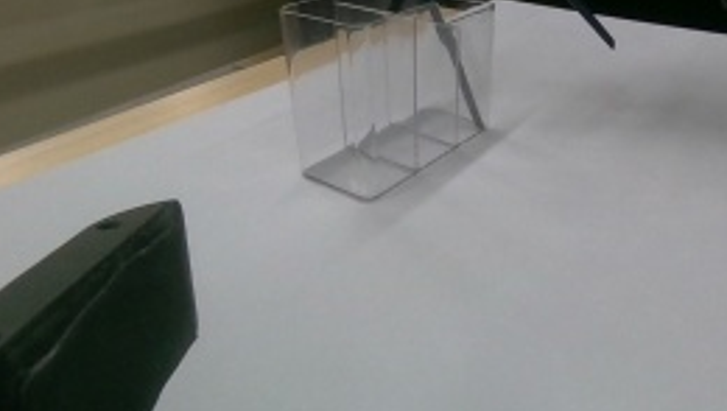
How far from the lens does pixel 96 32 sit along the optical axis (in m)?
1.524

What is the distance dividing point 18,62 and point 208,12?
516 mm

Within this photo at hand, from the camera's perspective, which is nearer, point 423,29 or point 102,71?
point 423,29

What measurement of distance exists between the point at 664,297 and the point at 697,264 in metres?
0.034

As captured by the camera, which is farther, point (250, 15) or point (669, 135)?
point (250, 15)

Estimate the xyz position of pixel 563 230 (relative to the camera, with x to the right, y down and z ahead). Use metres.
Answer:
(0.104, 0.013, 0.306)

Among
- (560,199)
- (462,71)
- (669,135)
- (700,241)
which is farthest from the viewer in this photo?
(669,135)

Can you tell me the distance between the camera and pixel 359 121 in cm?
32.2

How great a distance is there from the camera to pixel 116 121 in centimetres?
50.9

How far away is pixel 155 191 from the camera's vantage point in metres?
0.364

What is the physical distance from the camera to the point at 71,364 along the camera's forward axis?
66 mm

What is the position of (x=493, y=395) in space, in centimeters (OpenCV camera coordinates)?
(4.8, 7.0, 22.2)

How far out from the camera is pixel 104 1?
59.47 inches

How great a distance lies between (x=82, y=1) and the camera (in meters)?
1.474

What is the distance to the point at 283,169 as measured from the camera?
379mm

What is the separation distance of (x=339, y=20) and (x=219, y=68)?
1570mm

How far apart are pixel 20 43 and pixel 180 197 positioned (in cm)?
127.8
